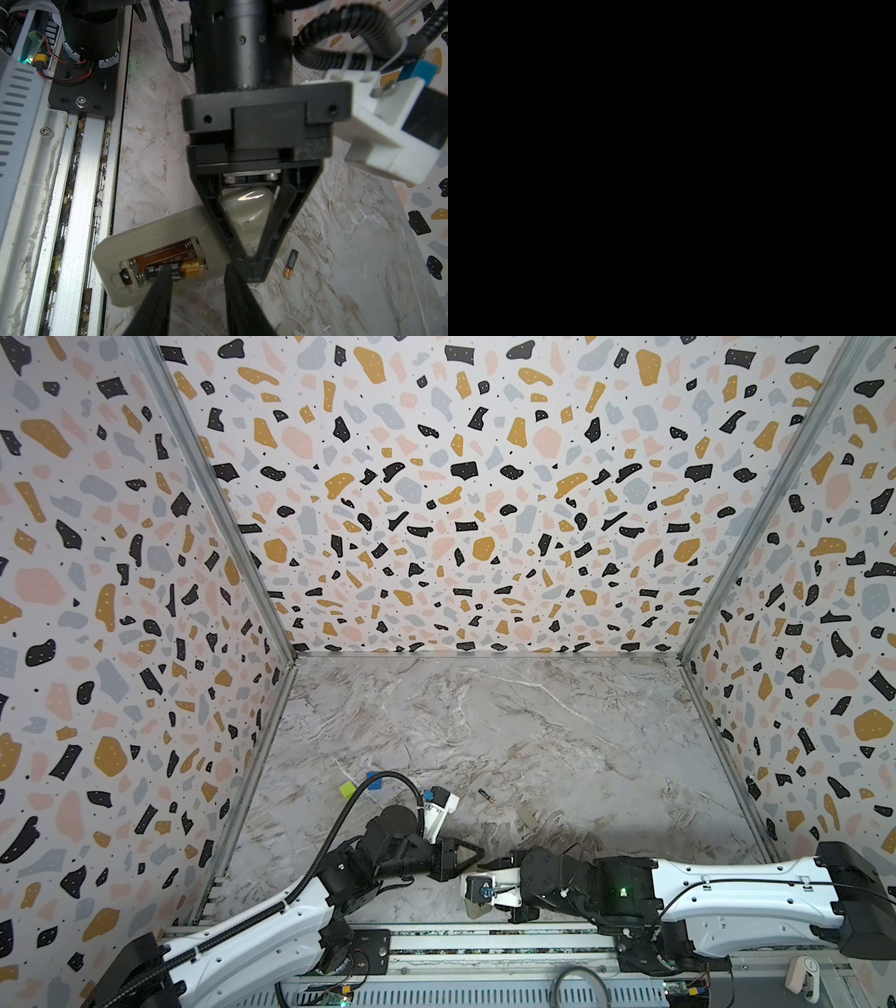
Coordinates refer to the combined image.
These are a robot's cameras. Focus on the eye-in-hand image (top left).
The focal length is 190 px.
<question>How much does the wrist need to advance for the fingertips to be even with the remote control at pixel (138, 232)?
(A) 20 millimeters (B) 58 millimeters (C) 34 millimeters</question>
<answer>(C)</answer>
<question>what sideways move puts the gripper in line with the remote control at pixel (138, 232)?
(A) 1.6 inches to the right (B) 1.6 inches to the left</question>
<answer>(B)</answer>
